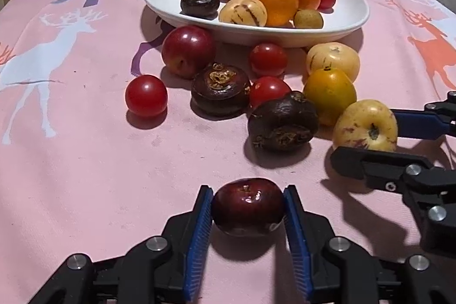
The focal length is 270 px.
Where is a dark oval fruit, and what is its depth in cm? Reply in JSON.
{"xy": [246, 207], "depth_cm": 10.1}
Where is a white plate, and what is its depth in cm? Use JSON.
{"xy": [351, 12], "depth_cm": 27.3}
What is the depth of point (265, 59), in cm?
19.4
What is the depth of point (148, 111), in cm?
16.4
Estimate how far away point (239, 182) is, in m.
0.11
